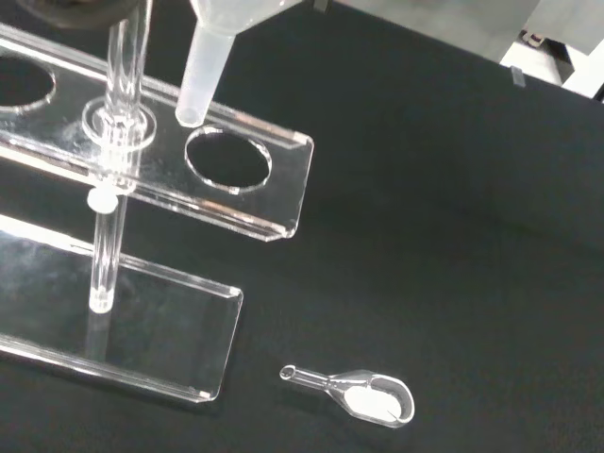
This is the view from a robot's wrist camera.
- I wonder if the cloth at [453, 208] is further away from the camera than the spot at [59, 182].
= Yep.
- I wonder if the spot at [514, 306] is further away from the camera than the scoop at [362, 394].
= Yep.
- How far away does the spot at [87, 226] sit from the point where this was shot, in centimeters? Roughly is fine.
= 47
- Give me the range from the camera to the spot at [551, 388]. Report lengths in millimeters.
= 522
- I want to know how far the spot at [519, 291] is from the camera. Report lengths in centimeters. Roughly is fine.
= 59
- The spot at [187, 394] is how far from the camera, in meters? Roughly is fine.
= 0.41
